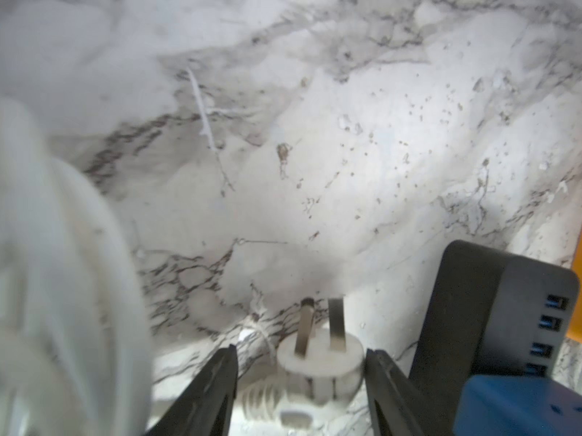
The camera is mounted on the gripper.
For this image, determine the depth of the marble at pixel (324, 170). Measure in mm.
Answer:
113 mm
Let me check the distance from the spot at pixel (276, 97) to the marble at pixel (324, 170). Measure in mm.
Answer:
36 mm
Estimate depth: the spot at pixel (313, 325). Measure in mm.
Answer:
117 mm
